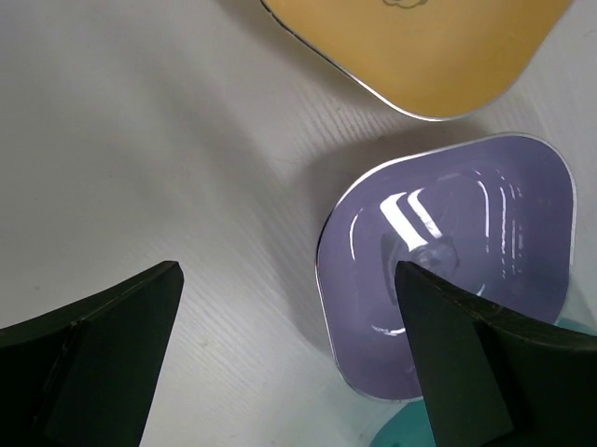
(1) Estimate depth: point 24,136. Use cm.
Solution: The camera is 15.9 cm from point 24,136.
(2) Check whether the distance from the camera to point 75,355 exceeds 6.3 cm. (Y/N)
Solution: Y
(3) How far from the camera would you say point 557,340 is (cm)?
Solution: About 6.7 cm from the camera.
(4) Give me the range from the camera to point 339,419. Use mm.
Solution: That's 249 mm.
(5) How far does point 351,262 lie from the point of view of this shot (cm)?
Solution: 21.0 cm.
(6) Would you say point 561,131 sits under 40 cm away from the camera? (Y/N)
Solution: Y
